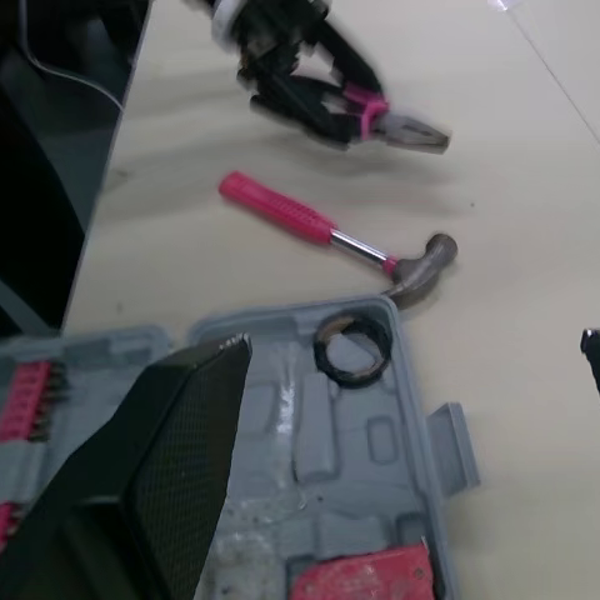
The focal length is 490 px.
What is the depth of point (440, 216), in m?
0.350
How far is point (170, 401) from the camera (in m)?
0.068
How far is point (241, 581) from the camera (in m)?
0.213
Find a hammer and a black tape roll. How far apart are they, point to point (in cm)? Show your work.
Hammer: at (415, 275), depth ~ 30.2 cm
Black tape roll: at (344, 324), depth ~ 28.3 cm
Gap in the image plane ~ 5.2 cm
Depth gap = 30.2 - 28.3 = 1.9 cm
Total distance = sqrt(gap in the image plane**2 + depth gap**2) = sqrt(5.2**2 + 1.9**2) = 5.5 cm
